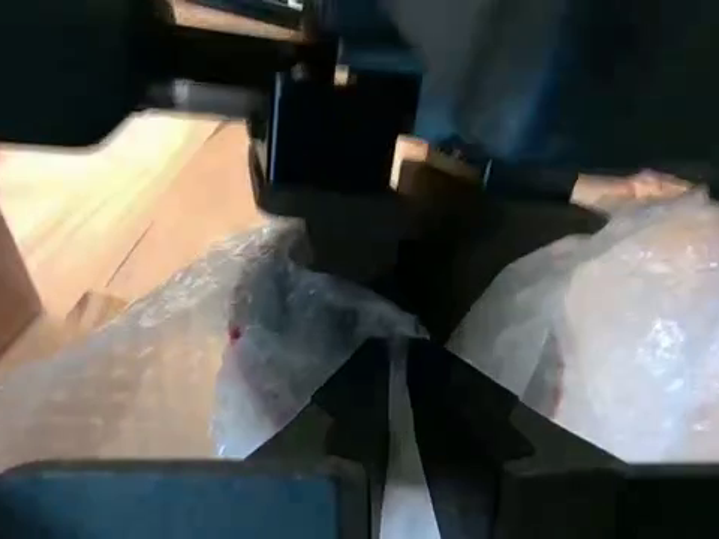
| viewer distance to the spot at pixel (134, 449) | 18.9 cm |
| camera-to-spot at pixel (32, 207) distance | 25.7 cm |
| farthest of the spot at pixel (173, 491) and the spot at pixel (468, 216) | The spot at pixel (468, 216) |
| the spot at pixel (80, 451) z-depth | 18.4 cm |
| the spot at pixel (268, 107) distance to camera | 9.8 cm |
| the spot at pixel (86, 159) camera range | 29.0 cm |
